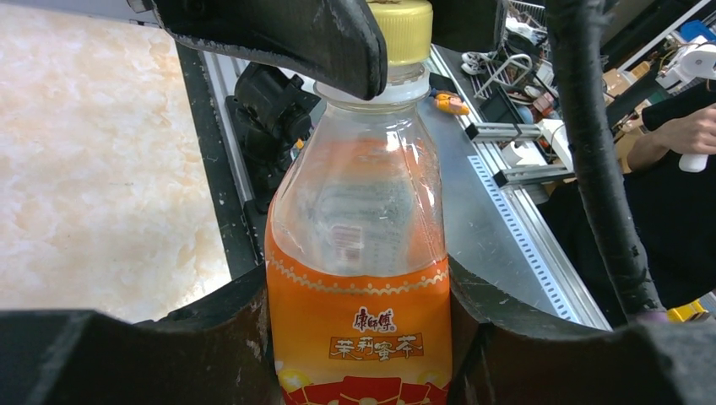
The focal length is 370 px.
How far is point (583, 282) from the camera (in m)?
0.784
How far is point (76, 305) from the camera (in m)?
0.331
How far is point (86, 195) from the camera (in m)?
0.385
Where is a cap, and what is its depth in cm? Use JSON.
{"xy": [404, 16], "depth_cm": 7.8}
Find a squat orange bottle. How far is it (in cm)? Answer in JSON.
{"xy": [356, 261], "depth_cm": 9.0}
